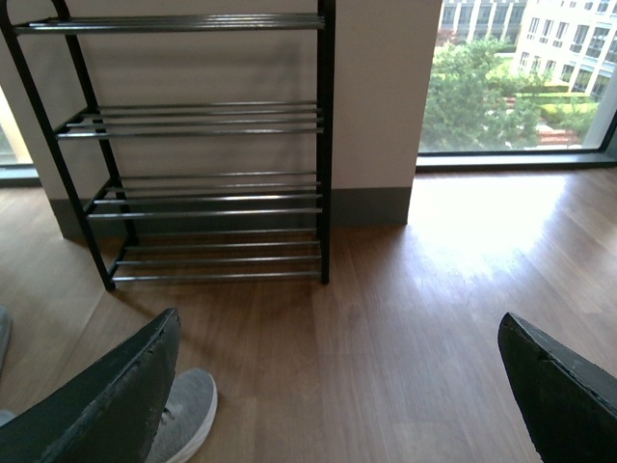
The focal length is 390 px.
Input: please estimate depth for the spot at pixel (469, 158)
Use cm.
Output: About 135.5 cm.
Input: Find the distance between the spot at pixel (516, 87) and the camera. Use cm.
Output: About 131.4 cm.
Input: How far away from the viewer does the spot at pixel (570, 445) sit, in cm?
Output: About 7.4 cm.
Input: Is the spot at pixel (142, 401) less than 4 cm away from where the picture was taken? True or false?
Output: False.
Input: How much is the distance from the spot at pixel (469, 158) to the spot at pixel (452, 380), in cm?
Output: About 93.0 cm.
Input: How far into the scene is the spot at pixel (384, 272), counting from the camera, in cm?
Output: About 89.2 cm.
